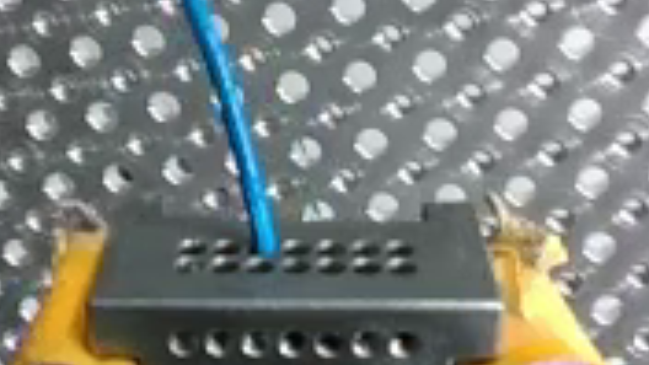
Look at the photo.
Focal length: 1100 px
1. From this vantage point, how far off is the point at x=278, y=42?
The point at x=278, y=42 sits about 31.7 cm away.
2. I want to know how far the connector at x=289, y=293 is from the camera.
Maybe 11.5 cm.
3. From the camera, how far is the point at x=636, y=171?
The depth is 31.3 cm.
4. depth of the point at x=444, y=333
About 11.4 cm from the camera.
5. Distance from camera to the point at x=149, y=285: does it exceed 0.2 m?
No.
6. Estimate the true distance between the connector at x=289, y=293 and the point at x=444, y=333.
They're about 1.7 cm apart.
